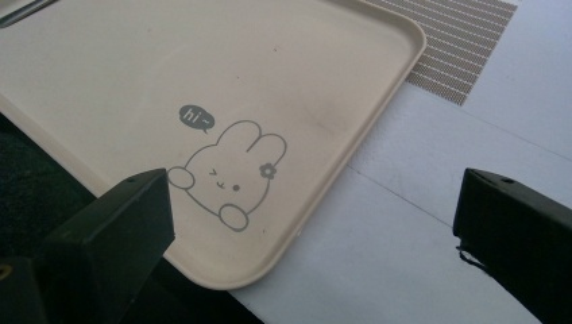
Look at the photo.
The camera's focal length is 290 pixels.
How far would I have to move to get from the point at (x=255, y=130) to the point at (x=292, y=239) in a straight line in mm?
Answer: approximately 86 mm
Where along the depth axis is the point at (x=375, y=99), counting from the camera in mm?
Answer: approximately 227 mm
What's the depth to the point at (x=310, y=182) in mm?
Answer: approximately 194 mm
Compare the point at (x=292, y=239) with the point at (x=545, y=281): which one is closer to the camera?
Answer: the point at (x=545, y=281)
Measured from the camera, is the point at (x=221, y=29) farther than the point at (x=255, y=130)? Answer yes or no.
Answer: yes
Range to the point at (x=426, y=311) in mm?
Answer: approximately 157 mm
